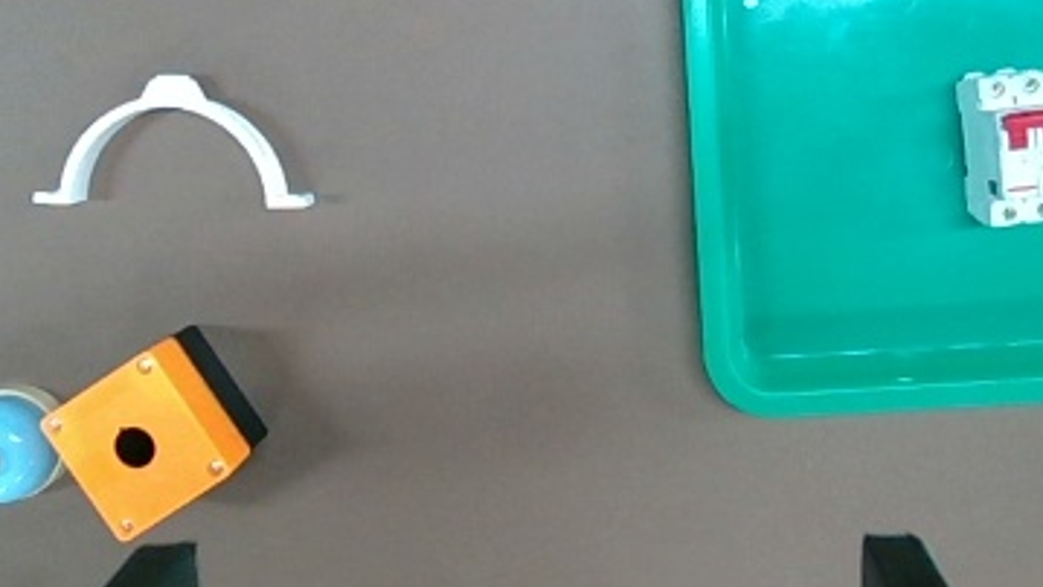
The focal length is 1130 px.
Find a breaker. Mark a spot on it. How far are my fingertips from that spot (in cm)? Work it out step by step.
Where the fingertips would meet: at (531, 559), depth ≈ 16.4 cm
Breaker: at (1015, 132), depth ≈ 54.5 cm
Ahead = object depth − fingertip depth = 54.5 − 16.4 = 38.1 cm
Right of the fingertips ≈ 21.0 cm
Down from the fingertips ≈ -6.8 cm
Distance = √(ahead² + right² + down²) = √(38.1² + 21.0² + (-6.8)²) = 44.0 cm
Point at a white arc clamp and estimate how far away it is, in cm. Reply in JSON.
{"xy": [175, 88], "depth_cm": 61.0}
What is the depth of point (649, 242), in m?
0.624
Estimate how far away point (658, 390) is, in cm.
63.1
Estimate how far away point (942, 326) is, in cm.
62.2
